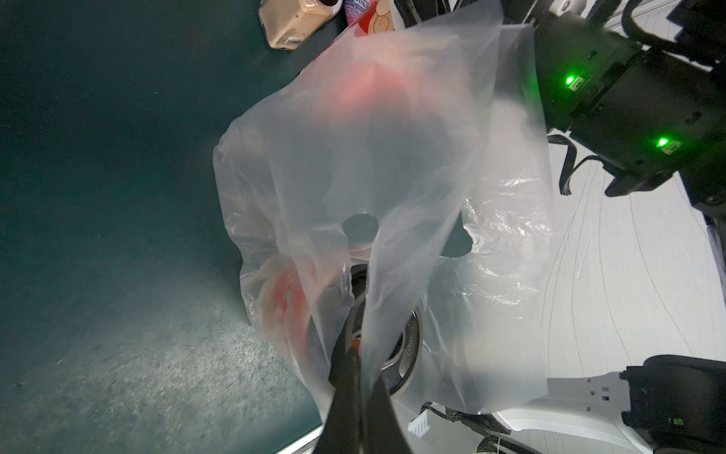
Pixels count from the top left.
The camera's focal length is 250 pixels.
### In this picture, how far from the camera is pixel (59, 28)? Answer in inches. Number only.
7.4

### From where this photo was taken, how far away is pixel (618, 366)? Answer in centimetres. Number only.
55.4

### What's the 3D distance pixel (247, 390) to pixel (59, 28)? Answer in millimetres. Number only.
333

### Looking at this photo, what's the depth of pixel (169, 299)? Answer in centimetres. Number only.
22.9

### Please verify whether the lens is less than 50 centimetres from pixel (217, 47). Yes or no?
Yes

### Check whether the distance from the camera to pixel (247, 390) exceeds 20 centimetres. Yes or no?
Yes

